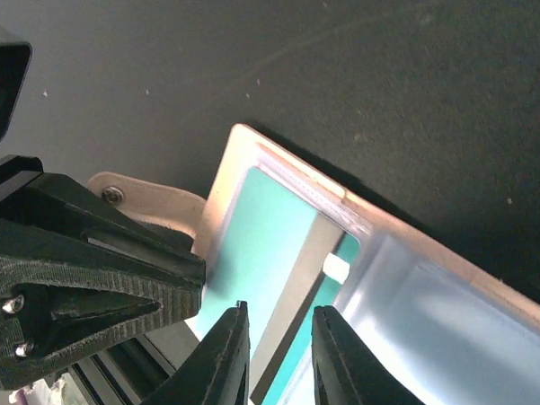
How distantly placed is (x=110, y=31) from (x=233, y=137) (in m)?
0.134

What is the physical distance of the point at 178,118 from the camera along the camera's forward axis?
0.583 feet

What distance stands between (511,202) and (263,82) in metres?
0.096

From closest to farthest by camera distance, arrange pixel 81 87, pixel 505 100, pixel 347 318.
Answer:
1. pixel 505 100
2. pixel 347 318
3. pixel 81 87

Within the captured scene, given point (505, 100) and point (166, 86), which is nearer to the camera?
point (505, 100)

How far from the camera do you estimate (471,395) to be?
0.308ft

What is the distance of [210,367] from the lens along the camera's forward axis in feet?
0.200

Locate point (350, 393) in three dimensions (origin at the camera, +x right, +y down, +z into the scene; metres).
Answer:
(0.013, 0.031, 0.056)

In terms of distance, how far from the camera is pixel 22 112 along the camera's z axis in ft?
1.101

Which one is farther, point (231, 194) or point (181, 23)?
point (181, 23)

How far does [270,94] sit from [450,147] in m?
0.070

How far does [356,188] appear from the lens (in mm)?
118

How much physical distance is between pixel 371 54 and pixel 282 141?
0.044m

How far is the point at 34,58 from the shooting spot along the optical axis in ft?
1.003

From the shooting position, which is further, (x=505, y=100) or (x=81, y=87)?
(x=81, y=87)

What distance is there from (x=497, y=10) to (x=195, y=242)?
0.459 ft

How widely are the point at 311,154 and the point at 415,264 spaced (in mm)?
52

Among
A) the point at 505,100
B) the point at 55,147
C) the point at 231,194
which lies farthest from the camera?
the point at 55,147

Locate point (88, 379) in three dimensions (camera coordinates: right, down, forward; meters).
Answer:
(-0.138, 0.135, 0.265)

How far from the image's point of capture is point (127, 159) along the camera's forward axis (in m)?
0.212

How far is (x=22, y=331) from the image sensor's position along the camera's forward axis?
125mm

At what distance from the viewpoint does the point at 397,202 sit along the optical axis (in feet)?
0.358

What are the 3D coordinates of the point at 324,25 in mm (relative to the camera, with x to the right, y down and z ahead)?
(19, -62, 122)
